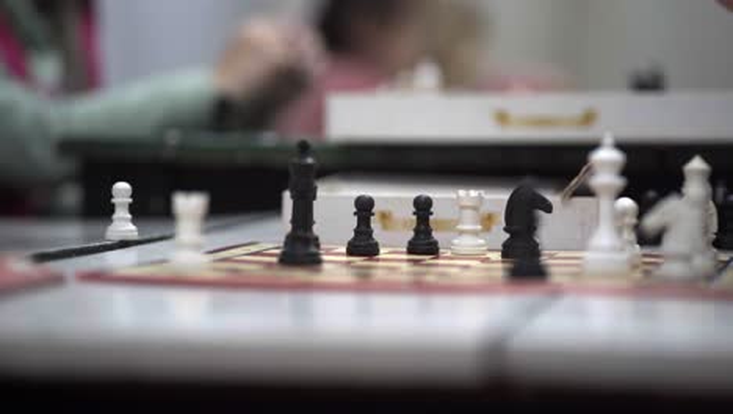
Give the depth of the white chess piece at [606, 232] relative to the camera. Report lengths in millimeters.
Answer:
~1167mm
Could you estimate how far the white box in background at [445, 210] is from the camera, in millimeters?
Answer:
~1384mm
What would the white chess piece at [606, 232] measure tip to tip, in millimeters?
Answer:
~97mm
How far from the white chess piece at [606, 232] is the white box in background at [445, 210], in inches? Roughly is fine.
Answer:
~9in
